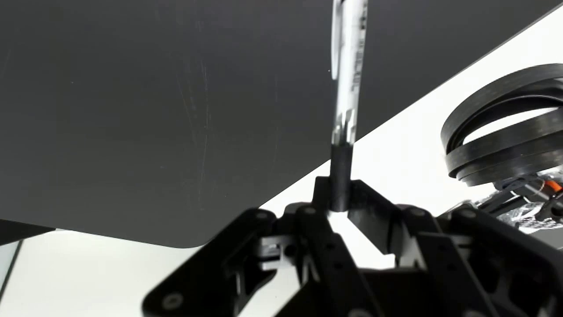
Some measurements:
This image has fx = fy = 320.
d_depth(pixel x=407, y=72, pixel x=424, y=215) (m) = 0.253
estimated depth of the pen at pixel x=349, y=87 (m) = 0.141
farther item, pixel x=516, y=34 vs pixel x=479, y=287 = pixel x=516, y=34
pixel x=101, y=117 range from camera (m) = 0.390
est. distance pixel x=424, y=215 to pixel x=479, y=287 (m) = 0.047
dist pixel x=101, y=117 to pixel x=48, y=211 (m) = 0.290
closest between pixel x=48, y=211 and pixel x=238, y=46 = pixel x=238, y=46
